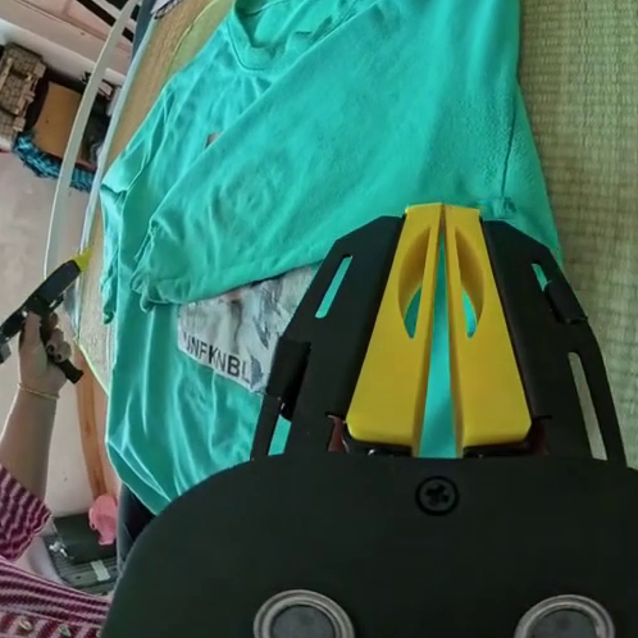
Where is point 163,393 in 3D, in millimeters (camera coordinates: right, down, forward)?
(-189, 95, 433)

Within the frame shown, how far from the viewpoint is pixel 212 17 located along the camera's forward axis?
447 mm

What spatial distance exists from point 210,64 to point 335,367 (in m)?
0.489

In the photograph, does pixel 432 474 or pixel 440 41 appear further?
pixel 440 41

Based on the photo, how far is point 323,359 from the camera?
0.259 ft

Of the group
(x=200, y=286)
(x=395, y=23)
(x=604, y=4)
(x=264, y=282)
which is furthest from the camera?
(x=200, y=286)

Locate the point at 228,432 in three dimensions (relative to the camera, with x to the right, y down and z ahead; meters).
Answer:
(-0.088, 0.107, 0.344)

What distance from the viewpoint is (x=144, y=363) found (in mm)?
470

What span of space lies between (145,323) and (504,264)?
0.473 meters

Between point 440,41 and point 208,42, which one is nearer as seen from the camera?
point 440,41

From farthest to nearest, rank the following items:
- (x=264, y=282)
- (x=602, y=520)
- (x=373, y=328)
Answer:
(x=264, y=282), (x=373, y=328), (x=602, y=520)

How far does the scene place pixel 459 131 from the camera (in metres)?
0.172

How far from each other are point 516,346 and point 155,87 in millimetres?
755

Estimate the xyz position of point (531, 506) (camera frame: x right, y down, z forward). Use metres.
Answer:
(0.028, 0.031, 0.046)

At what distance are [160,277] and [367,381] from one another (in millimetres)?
397

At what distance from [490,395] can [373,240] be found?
0.054 metres

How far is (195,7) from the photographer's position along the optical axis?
1.683ft

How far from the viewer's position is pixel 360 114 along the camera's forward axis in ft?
0.757

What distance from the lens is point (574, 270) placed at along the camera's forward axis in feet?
0.488

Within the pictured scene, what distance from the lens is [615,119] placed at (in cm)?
12.2

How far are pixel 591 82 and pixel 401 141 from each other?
125 millimetres

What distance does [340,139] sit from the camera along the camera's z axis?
24.5 cm

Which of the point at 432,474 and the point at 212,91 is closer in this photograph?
the point at 432,474
